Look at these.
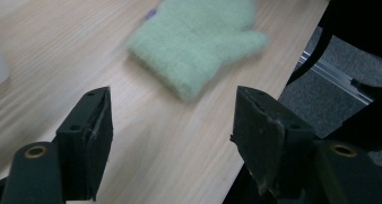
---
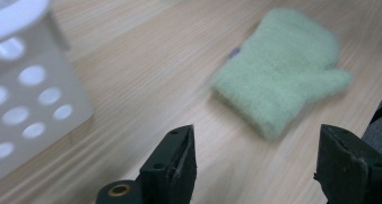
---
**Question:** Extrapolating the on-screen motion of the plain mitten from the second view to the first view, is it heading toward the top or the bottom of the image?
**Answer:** the top

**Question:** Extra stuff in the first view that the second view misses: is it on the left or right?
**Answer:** right

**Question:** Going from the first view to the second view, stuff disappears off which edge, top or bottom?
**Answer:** bottom

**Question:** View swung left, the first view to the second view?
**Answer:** yes

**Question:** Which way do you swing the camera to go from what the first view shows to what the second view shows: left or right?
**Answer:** left

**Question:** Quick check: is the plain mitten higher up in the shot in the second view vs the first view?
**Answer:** no

